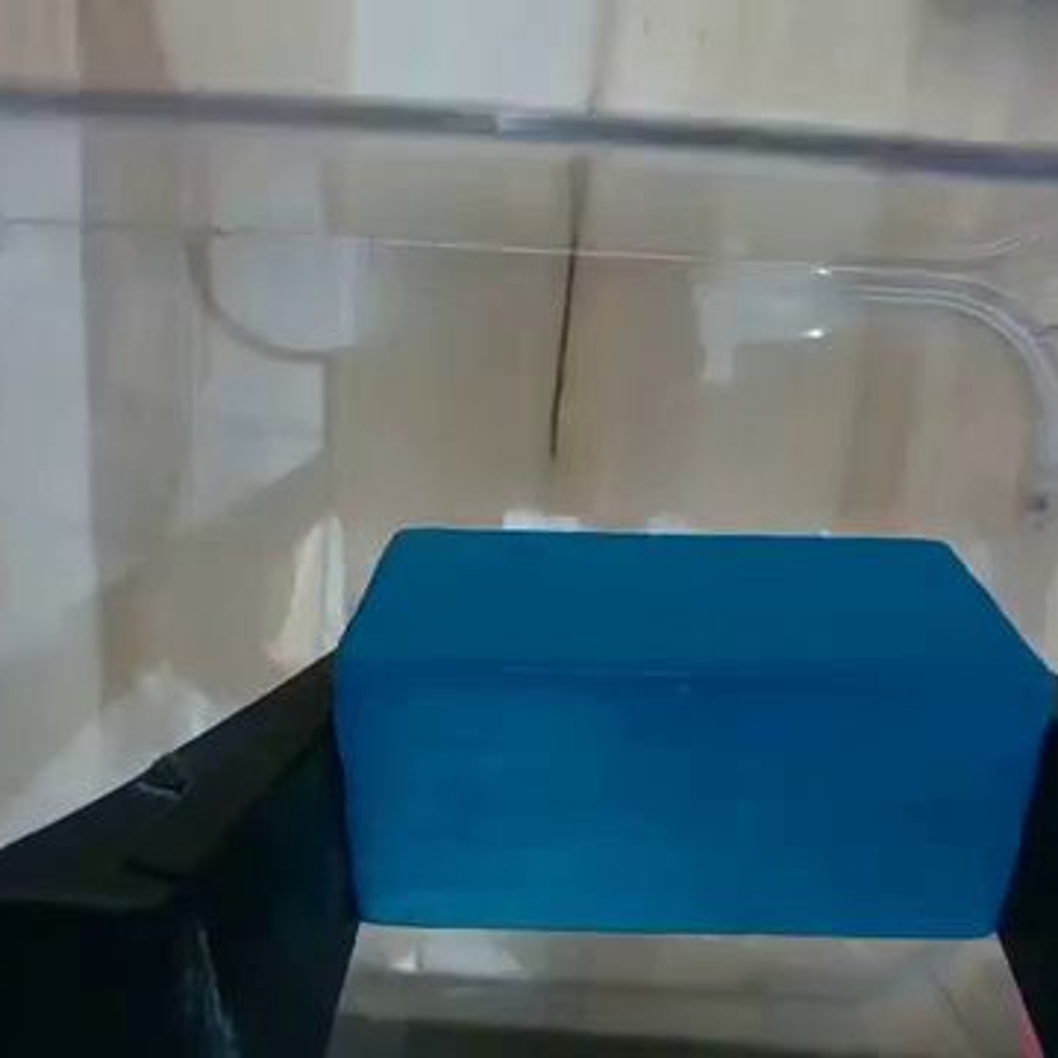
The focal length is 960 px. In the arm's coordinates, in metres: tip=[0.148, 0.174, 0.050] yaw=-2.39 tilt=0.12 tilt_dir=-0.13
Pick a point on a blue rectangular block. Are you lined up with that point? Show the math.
Blue rectangular block: at (686, 721)
Going straight down, the gripper lands at: (686, 683)
Error right in the picture ≈ 0.000 m
Error up in the picture ≈ 0.008 m (as if seen from straight overhead; perspective puts the point's pixel below the landing spot)
Picture right, in the arm's axes = (cos(yaw), sin(yaw)) = (cos(-2.39), sin(-2.39)) = (-0.731, -0.683)
Picture up, in the arm's axes = (-sin(yaw), cos(yaw)) = (0.683, -0.731)
Move = error right × picture right + error up × picture up = 0.000 × (-0.731, -0.683) + 0.008 × (0.683, -0.731) = (0.005, -0.006) m
Goal = tip + move = (0.148, 0.174) + (0.005, -0.006) = (0.153, 0.168) m
Length of the move = √(0.005² + (-0.006)²) = 0.008 m
Lined up (within 0.02 m)? 0.008 < 0.02, so yes
